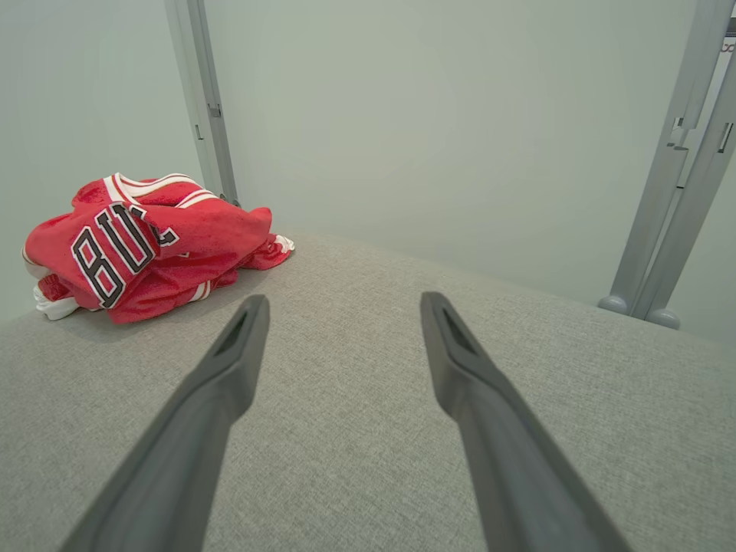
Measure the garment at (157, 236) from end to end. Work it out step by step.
Physical size ≈ 22.2 cm
Opposite edges: (36, 277), (242, 209)
Size in the image = √((242 - 36)² + (277 - 209)²) = 217 px
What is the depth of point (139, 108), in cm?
83.4
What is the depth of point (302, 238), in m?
0.53
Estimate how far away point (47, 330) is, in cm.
36.5
